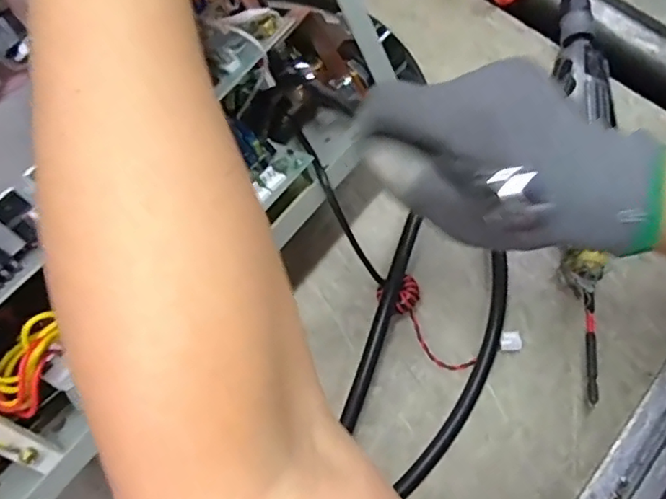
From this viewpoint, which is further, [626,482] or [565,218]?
[626,482]

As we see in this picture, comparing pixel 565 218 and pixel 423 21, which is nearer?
pixel 565 218

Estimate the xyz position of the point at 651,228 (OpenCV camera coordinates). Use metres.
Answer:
(0.146, -0.009, 0.251)

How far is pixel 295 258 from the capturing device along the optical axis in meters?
0.405

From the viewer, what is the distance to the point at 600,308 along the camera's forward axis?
1.279ft

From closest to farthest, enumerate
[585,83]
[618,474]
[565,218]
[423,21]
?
[565,218] < [618,474] < [585,83] < [423,21]

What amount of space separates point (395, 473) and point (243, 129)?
0.242 meters

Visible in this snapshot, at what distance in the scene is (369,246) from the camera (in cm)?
40.0

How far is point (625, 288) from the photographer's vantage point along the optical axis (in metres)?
0.391

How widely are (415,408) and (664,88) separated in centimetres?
36.5

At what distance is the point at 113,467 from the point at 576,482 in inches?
12.10

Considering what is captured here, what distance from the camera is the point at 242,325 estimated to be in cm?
15.3

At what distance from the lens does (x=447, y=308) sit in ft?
1.307

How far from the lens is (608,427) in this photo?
0.361 metres

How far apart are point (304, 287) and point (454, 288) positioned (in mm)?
107

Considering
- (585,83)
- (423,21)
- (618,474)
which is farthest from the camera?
(423,21)

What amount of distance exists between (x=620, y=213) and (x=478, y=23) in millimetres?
285

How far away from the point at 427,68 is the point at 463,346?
0.745 feet

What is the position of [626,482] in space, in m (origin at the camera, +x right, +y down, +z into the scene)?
(0.192, 0.153, 0.360)

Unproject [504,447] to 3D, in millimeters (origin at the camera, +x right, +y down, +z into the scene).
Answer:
(112, 129, 362)

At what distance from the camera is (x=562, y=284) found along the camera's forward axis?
393 millimetres

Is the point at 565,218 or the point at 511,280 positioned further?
the point at 511,280

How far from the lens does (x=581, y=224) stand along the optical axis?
0.249 metres
